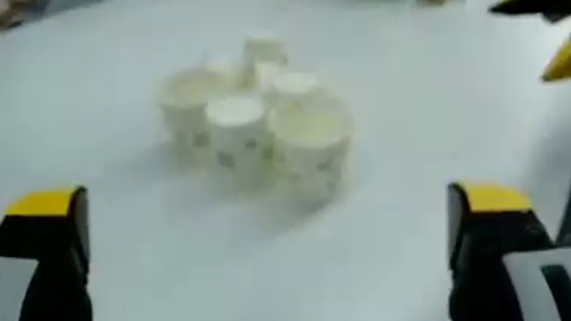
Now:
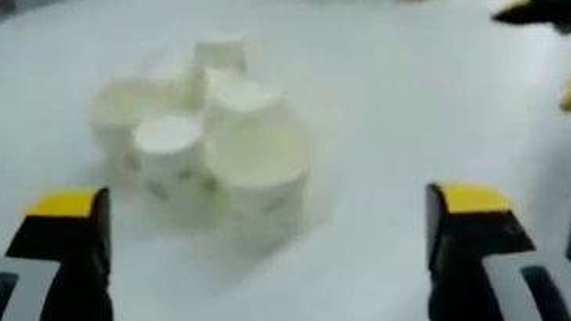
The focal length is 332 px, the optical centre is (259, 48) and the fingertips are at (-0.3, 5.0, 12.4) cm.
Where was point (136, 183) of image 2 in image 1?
[201, 156]
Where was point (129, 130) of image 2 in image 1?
[202, 108]
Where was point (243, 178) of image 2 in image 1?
[302, 141]
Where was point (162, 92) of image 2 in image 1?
[223, 79]
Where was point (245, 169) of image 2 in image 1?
[302, 134]
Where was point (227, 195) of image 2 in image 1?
[283, 160]
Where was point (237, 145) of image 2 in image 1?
[292, 118]
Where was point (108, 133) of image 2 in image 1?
[179, 114]
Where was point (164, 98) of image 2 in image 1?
[225, 84]
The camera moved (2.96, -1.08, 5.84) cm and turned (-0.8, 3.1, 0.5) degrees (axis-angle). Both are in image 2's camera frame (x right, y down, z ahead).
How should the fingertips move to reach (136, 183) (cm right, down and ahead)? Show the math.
Match in image 1: (201, 156)
Lens distortion: too large to triangulate
Depth by eye ≈ 26.8 cm
Right of the camera ≈ -11.1 cm
Down from the camera ≈ 12.2 cm
From the fingertips = (right, down, depth) - fingertips = (-11.1, 12.2, 26.8) - (-0.3, 5.0, 12.4) = (-10.8, 7.2, 14.4) cm
Between the fingers? no
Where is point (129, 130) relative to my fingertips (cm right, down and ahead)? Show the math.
Match in image 1: (202, 108)
Lens distortion: too large to triangulate
Depth by eye ≈ 23.5 cm
Right of the camera ≈ -9.9 cm
Down from the camera ≈ 6.2 cm
From the fingertips = (right, down, depth) - fingertips = (-9.9, 6.2, 23.5) - (-0.3, 5.0, 12.4) = (-9.6, 1.2, 11.1) cm
Between the fingers? no
